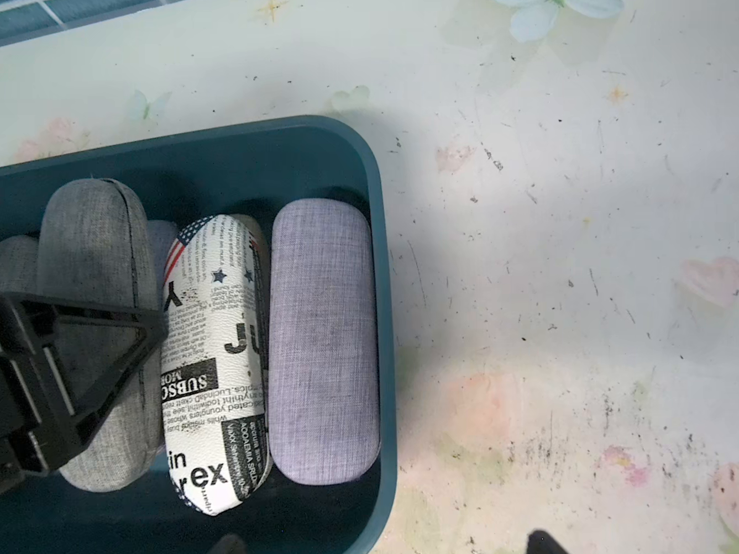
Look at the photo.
With the gripper at the image centre, which of its sides is more likely to bump the newspaper-print case at (216, 360), right or left?
left
If this photo were printed on thin paper and viewed from the printed side, on which side would the grey case at (94, 268) be: left or right?
left
